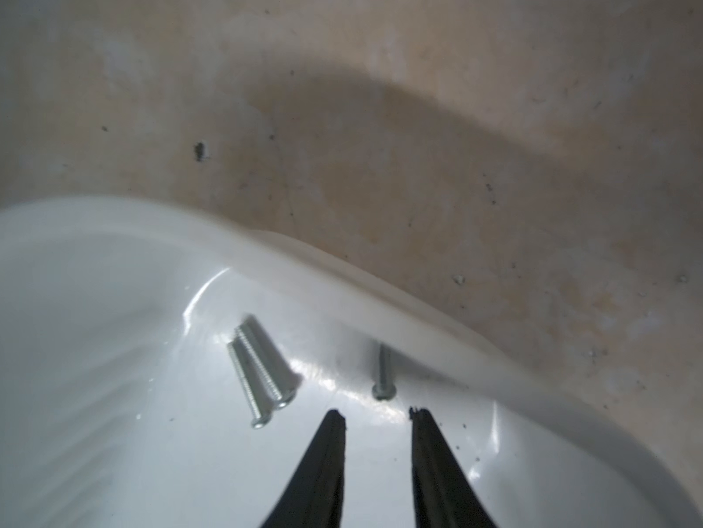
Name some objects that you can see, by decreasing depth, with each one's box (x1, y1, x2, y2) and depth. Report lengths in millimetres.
- silver metal screw: [227, 340, 272, 429], 119 mm
- silver metal screw: [236, 320, 297, 409], 118 mm
- silver metal screw: [372, 344, 396, 401], 117 mm

